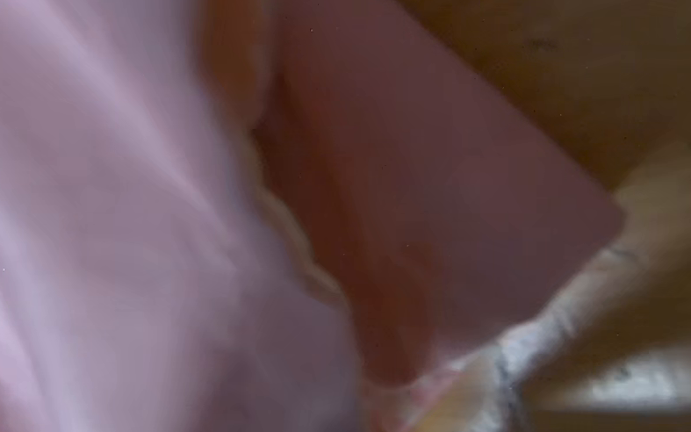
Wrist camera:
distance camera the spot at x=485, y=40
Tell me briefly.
The camera sees the spot at x=485, y=40 at a depth of 78 mm.
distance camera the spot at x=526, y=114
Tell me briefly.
The camera sees the spot at x=526, y=114 at a depth of 79 mm.
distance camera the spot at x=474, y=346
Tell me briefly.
The camera sees the spot at x=474, y=346 at a depth of 92 mm.
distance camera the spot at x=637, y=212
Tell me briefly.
The camera sees the spot at x=637, y=212 at a depth of 77 mm.
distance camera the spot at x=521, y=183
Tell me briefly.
The camera sees the spot at x=521, y=183 at a depth of 80 mm.
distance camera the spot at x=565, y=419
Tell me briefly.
The camera sees the spot at x=565, y=419 at a depth of 94 mm.
